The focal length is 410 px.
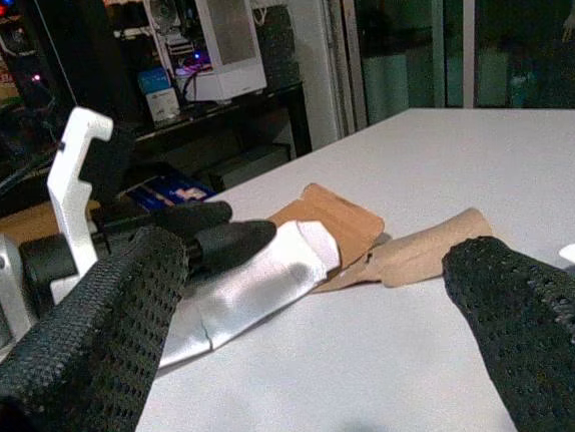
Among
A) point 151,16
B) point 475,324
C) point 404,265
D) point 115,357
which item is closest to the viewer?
point 115,357

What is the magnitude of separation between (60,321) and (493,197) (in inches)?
15.50

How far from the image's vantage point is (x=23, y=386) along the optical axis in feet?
0.182

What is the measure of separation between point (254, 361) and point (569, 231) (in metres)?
0.255

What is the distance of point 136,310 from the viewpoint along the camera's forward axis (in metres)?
0.075

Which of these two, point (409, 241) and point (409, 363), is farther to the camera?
point (409, 241)

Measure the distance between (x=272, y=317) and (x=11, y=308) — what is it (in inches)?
5.94

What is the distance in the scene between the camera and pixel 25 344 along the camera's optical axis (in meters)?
0.062

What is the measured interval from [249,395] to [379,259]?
0.135 meters

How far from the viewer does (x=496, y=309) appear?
8.0cm

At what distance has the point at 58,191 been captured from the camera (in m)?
0.208

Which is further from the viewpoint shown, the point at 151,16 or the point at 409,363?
the point at 151,16

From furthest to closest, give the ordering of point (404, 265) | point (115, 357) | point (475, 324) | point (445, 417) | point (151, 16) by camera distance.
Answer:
point (151, 16)
point (404, 265)
point (445, 417)
point (475, 324)
point (115, 357)

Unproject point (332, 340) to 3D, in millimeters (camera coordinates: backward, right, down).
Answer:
(-249, 27, 77)

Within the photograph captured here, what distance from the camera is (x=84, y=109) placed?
207mm

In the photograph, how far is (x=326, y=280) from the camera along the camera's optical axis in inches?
12.10

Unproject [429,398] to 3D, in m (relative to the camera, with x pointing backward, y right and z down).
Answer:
(-0.198, 0.070, 0.090)

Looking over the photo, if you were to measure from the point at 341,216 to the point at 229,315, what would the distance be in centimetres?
13.3

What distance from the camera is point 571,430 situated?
0.199 feet

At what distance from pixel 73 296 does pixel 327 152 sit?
1.932 feet

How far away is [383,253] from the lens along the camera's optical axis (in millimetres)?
302

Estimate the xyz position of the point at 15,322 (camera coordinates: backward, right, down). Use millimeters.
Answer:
(-208, -139, 54)

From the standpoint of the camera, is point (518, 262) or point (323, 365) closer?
point (518, 262)
